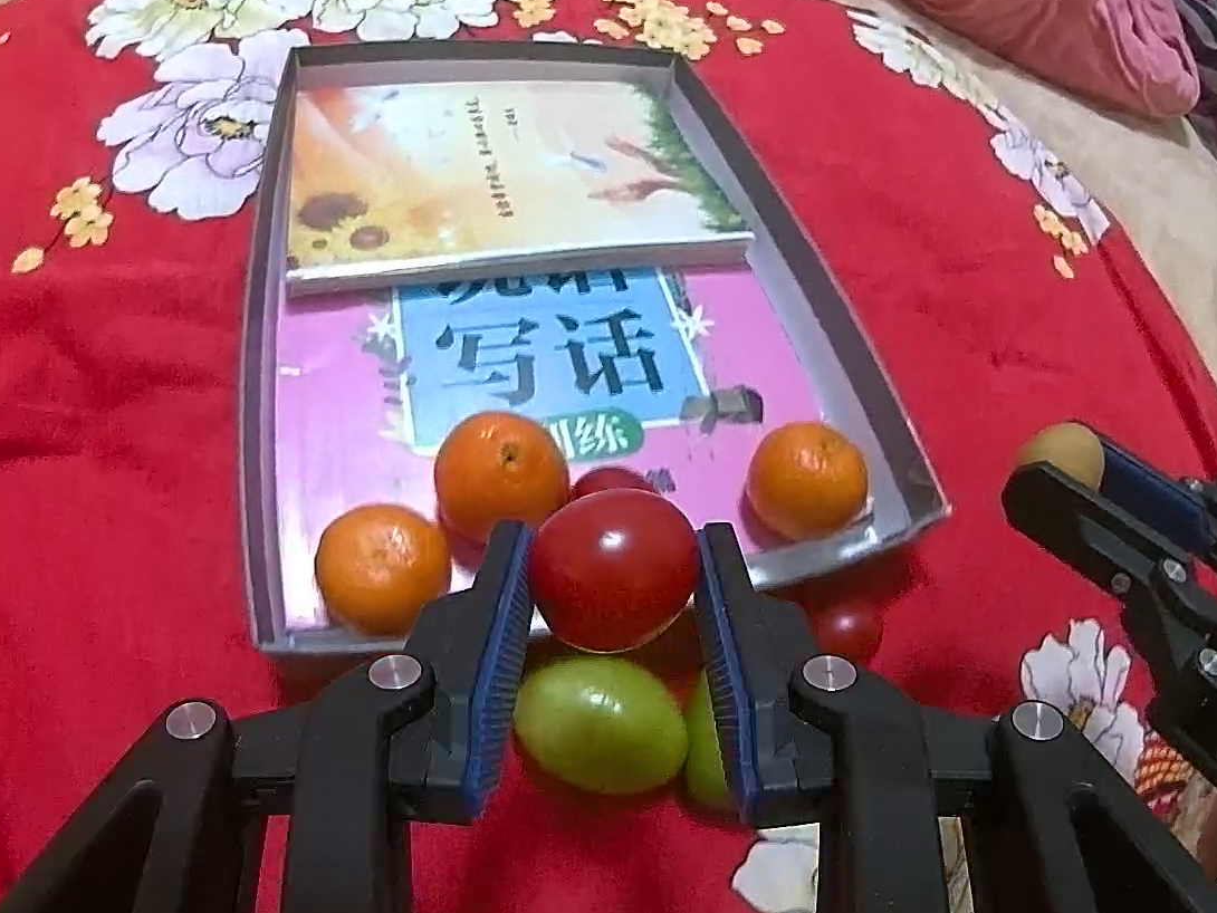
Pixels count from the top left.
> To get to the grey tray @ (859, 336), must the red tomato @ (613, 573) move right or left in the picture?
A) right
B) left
A
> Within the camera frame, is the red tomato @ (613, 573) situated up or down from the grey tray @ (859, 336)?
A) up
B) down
B
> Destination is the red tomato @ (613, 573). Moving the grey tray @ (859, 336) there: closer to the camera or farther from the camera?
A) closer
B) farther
A
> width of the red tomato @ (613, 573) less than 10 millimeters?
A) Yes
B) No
B
